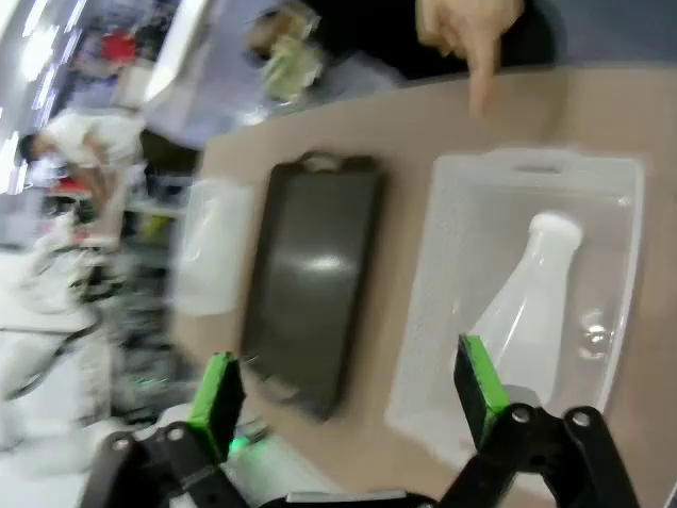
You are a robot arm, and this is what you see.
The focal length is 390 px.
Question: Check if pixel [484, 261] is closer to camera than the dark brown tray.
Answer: yes

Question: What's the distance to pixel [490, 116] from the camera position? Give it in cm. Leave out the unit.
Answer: 42.2

